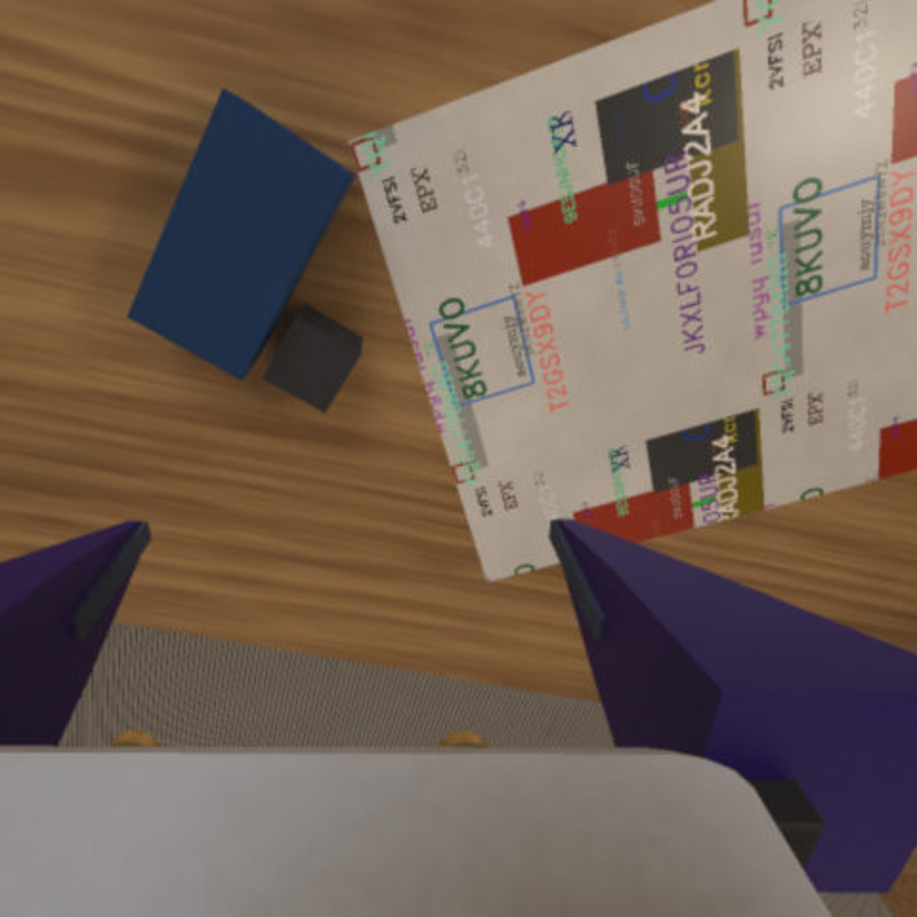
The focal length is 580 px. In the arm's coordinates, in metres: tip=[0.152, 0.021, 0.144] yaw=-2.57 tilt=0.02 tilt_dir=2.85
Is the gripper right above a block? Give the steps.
Block: pixel (314, 358)
Where the gripper would land: (365, 359)
Error right in the picture ~ -0.018 m
Error up in the picture ~ 0.009 m
Picture right, in the arm's axes = (cos(yaw), sin(yaw)) = (cos(-2.57), sin(-2.57)) = (-0.841, -0.541)
Picture up, in the arm's axes = (-sin(yaw), cos(yaw)) = (0.541, -0.841)
Move = error right * picture right + error up * picture up = -0.018 * (-0.841, -0.541) + 0.009 * (0.541, -0.841) = (0.020, 0.002) m
Goal = tip + move = (0.152, 0.021) + (0.020, 0.002) = (0.172, 0.023) m
Distance to move = sqrt(0.020**2 + 0.002**2) = 0.02010 m
Lined up (within 0.02 m)? 0.02010 >= 0.02, so no
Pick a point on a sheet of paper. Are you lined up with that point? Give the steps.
Sheet of paper: pixel (702, 266)
Where the gripper would land: (365, 359)
Error right in the picture ~ 0.136 m
Error up in the picture ~ 0.035 m
Picture right, in the arm's axes = (cos(yaw), sin(yaw)) = (cos(-2.57), sin(-2.57)) = (-0.841, -0.541)
Picture up, in the arm's axes = (-sin(yaw), cos(yaw)) = (0.541, -0.841)
Move = error right * picture right + error up * picture up = 0.136 * (-0.841, -0.541) + 0.035 * (0.541, -0.841) = (-0.095, -0.103) m
Goal = tip + move = (0.152, 0.021) + (-0.095, -0.103) = (0.057, -0.082) m
Distance to move = sqrt((-0.095)**2 + (-0.103)**2) = 0.140 m
Lined up (within 0.02 m)? 0.140 >= 0.02, so no
